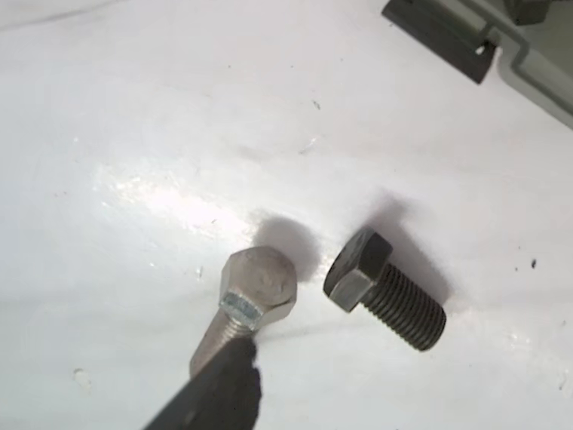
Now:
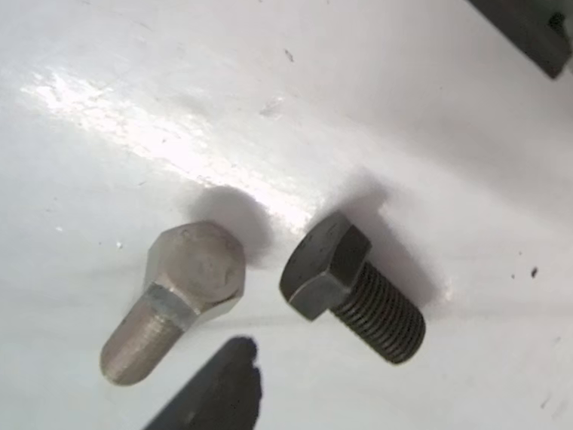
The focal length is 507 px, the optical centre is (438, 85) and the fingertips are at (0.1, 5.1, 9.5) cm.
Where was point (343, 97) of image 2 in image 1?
[361, 133]
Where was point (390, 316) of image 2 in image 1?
[413, 308]
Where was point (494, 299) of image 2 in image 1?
[504, 290]
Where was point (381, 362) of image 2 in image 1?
[411, 352]
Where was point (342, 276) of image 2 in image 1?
[368, 272]
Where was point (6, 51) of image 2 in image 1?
[112, 128]
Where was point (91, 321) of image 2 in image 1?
[181, 341]
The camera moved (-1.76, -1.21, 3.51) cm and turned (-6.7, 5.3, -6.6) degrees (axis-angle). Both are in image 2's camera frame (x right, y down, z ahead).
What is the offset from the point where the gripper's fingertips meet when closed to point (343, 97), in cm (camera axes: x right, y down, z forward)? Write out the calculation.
In image 1: (361, 133)
Lens distortion: small, but non-square pixels can throw off triangulation
Depth: about 13.8 cm
Right of the camera = (x - centre x) * depth / focal length = (343 - 438) * 13.8 / 507 = -2.6 cm
Down from the camera = (y - centre y) * depth / focal length = (97 - 85) * 13.8 / 507 = 0.3 cm
Offset = (right, down, depth) - fingertips = (-2.6, 0.3, 13.8) - (0.1, 5.1, 9.5) = (-2.7, -4.8, 4.3) cm
Between the fingers? no
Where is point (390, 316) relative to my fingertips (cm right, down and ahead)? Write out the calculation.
In image 1: (413, 308)
Lens distortion: small
Corrected for the turn = (413, 308) rotated by (6.7, -5.3, 6.6) degrees = (346, 236)
Disparity in y = 236 - 316 = -80 px
Pixels from centre = 236 - 85 = 151 px
Depth = (focal length * move down - pixels from centre * move ahead) / disparity = (507 * (-1.21) - 151 * 3.51) / (-80) = (-613.47 - 530.01) / (-80) = -1143.48 / (-80) = 14.3 cm
Right of the camera: about -1.3 cm
Down from the camera: about 6.0 cm
Offset = (right, down, depth) - fingertips = (-1.3, 6.0, 14.3) - (0.1, 5.1, 9.5) = (-1.4, 0.9, 4.8) cm
Between the fingers? no
